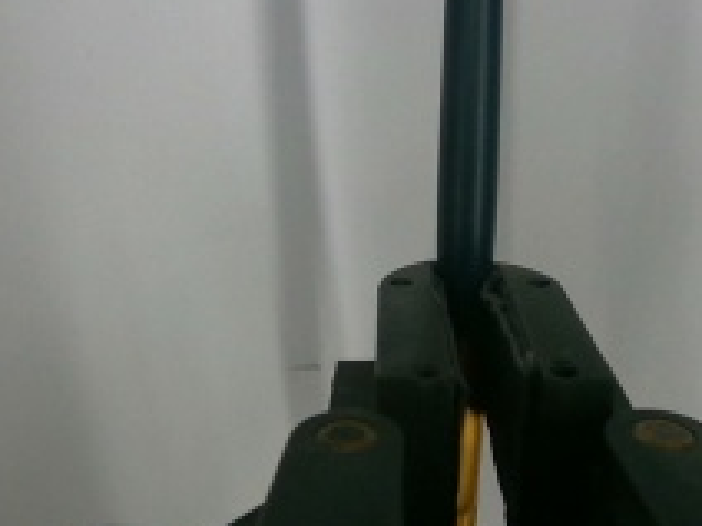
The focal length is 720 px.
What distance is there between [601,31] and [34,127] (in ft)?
0.351

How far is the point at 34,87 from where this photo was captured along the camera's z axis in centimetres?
13.0

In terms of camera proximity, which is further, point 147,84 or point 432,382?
point 147,84

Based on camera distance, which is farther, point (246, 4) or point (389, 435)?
point (246, 4)

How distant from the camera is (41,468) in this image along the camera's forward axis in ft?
0.472

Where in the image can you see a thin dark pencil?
(468, 84)

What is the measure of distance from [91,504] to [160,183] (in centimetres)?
6.6

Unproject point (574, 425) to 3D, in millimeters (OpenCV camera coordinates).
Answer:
(22, 16, 68)

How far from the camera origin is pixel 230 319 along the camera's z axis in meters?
0.142

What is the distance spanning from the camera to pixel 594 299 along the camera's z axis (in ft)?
0.493

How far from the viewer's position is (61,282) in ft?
0.449

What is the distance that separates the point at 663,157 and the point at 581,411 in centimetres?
9.6

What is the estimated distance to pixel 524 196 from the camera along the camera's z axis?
0.144 meters

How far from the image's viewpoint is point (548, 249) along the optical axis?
147 millimetres

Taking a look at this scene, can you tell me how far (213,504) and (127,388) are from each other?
0.030 metres

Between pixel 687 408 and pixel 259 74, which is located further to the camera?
pixel 687 408

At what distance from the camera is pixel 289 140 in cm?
13.6

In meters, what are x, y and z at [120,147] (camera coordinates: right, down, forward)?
(-0.041, -0.021, 0.133)
